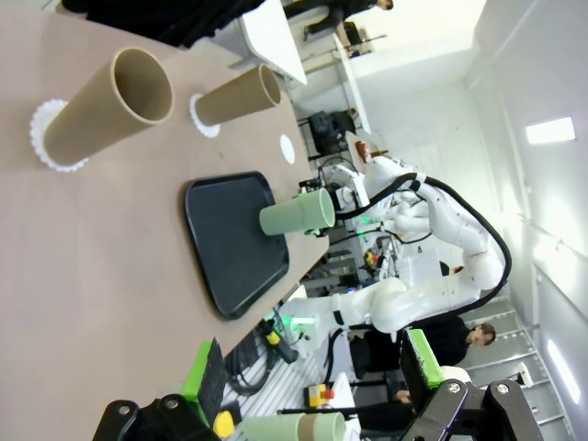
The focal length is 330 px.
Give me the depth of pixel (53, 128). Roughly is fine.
0.30m

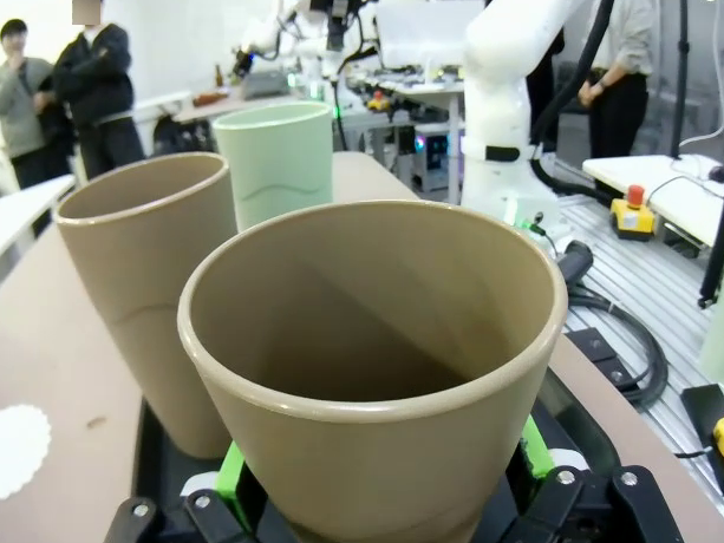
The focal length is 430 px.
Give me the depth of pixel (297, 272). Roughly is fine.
0.12m

